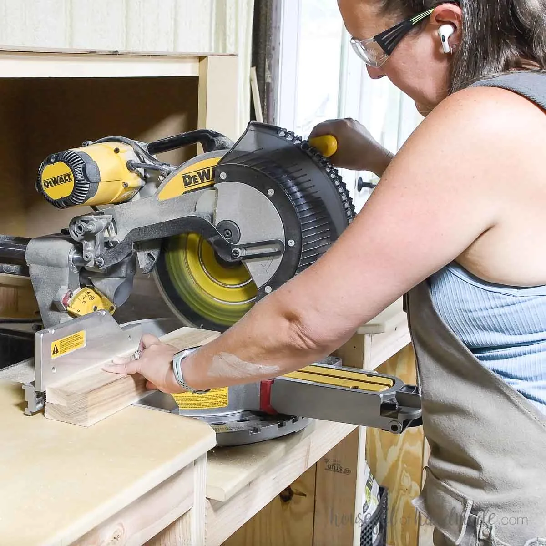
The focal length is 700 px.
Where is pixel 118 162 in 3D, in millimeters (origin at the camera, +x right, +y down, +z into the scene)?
(-246, -176, 1106)

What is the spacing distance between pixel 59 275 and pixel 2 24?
378 millimetres

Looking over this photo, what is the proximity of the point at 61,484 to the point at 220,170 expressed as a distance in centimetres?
53

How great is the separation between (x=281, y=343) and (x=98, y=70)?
644 millimetres

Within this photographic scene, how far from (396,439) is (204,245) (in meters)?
1.50

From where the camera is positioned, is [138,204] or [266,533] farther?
[266,533]

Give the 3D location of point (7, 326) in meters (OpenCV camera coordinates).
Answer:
(-0.53, 0.11, 1.39)

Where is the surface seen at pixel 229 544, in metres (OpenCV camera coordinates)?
(-0.12, 0.76, 1.95)

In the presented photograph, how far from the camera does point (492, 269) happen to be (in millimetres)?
801

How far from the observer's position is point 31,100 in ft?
5.88

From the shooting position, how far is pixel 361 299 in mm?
777

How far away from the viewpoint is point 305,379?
1.10m

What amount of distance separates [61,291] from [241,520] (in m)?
0.45

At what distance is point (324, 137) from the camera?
1.11 metres

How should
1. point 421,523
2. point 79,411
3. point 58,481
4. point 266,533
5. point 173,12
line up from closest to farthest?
point 58,481 → point 79,411 → point 173,12 → point 266,533 → point 421,523

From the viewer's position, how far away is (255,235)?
1.05 m

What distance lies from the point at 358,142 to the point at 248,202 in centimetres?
29

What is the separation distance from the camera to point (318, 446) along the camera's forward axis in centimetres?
116

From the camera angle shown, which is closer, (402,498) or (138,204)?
(138,204)

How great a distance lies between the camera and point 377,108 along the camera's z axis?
315 centimetres

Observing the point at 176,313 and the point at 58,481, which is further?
the point at 176,313

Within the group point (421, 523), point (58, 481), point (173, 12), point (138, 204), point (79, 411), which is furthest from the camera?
point (421, 523)

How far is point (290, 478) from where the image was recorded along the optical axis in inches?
43.1
